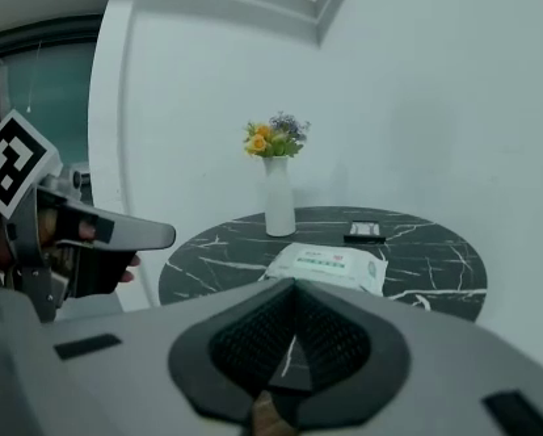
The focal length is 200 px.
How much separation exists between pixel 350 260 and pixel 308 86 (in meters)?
0.94

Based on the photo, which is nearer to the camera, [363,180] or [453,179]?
[453,179]

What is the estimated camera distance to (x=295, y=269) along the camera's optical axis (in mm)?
318

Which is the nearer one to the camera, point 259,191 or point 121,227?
point 121,227

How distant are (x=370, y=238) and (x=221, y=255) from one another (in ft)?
1.28

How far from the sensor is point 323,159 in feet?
3.22

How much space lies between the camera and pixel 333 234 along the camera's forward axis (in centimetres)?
56.2

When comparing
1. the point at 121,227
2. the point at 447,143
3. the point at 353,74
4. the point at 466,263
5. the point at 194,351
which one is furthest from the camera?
the point at 353,74

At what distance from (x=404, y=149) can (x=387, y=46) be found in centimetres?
43.5

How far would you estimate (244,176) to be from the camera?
0.83m

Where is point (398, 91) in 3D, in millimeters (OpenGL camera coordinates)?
(469, 468, -548)

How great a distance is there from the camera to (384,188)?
722 millimetres

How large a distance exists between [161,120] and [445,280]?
93.5 centimetres

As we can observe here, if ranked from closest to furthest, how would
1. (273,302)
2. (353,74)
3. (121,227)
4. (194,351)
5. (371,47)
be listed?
1. (194,351)
2. (273,302)
3. (121,227)
4. (371,47)
5. (353,74)

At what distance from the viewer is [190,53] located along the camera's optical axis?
61.2 centimetres

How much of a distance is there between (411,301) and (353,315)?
0.27 m

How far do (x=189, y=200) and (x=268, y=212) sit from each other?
347 millimetres

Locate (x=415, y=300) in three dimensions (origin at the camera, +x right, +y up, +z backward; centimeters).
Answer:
(21.7, -13.7, -25.4)

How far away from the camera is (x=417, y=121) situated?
52.0cm

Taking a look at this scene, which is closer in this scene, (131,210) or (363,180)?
(131,210)

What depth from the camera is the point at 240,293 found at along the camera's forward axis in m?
0.10

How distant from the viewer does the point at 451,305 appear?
0.711 feet

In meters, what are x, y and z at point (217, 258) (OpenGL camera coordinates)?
(-0.135, -0.101, -0.496)
